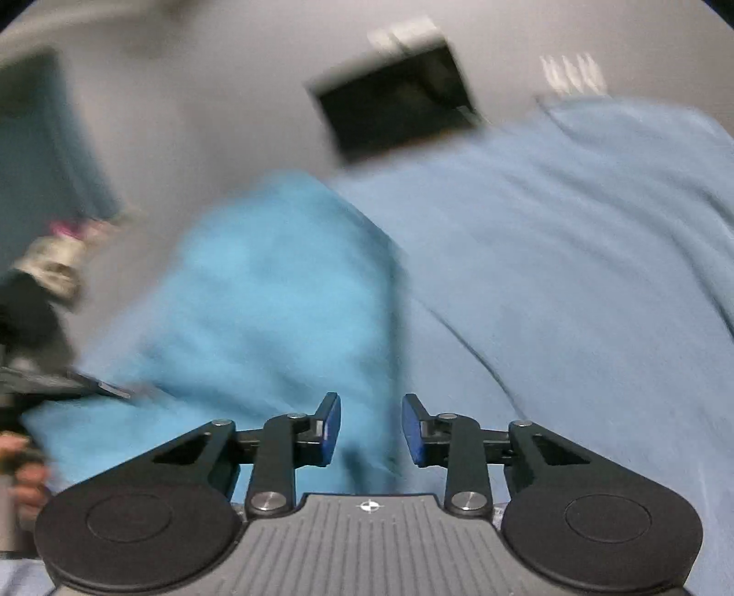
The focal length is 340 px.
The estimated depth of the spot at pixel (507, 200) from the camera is 493 millimetres.
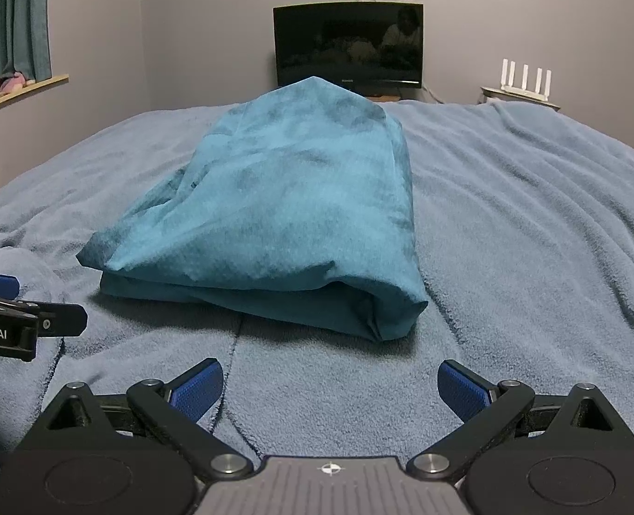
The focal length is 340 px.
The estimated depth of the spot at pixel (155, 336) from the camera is 268 millimetres.
